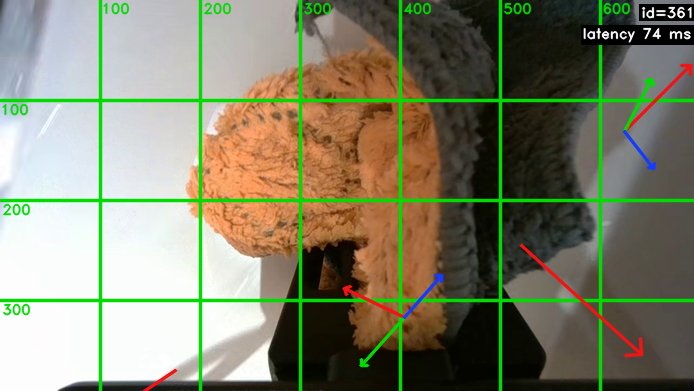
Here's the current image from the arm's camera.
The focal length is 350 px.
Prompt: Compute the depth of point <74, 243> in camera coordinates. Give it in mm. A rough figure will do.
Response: Roughly 146 mm

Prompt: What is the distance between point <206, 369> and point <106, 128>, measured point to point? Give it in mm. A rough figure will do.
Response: Roughly 111 mm

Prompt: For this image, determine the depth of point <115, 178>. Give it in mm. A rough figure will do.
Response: Roughly 141 mm

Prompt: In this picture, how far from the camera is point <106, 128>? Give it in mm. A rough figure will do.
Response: Roughly 137 mm

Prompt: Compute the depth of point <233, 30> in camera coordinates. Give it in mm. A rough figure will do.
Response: Roughly 129 mm

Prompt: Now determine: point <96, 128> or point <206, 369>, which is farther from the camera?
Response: Point <206, 369>

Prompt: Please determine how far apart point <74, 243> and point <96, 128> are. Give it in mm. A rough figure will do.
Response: Roughly 50 mm

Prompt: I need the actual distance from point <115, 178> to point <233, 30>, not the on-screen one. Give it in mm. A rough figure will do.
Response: Roughly 75 mm

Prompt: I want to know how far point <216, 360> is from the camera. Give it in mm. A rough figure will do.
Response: Roughly 157 mm

